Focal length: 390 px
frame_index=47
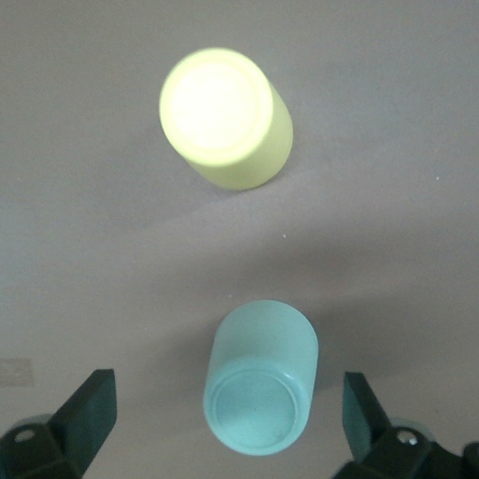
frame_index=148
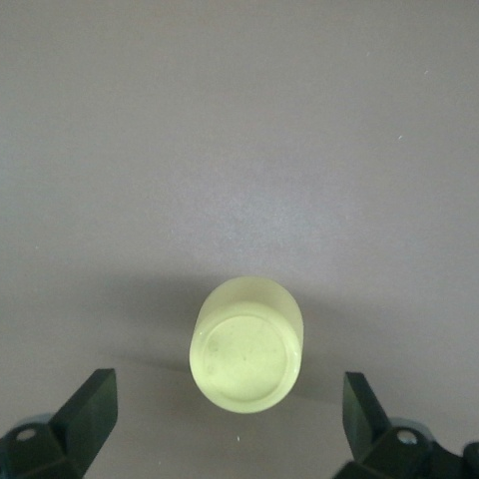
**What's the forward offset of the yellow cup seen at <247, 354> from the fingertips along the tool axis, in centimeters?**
2.9 cm

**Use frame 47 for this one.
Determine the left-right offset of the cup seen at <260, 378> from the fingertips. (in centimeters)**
1.2 cm to the right

